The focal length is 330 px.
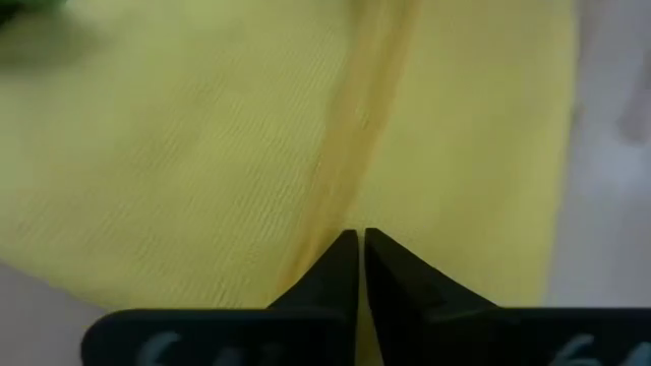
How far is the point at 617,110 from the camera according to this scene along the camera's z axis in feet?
0.58

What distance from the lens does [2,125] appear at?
103 mm

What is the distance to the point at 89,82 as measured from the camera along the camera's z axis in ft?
0.37

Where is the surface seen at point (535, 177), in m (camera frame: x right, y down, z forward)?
(0.090, -0.004, 0.142)

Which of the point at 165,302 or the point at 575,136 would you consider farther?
the point at 575,136

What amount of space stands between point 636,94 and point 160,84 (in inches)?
9.62

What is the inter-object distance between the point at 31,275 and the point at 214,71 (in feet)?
0.29

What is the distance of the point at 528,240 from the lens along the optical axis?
0.436 feet

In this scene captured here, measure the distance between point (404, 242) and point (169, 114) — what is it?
0.10m

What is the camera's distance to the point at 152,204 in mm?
105

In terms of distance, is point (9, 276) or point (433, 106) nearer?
point (9, 276)

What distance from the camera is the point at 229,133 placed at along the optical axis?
11.9 cm

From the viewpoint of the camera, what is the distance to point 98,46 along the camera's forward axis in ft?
0.39

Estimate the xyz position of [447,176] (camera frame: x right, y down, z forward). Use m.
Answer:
(0.047, -0.004, 0.132)

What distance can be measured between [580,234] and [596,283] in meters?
0.02

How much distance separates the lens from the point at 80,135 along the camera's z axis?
0.11m
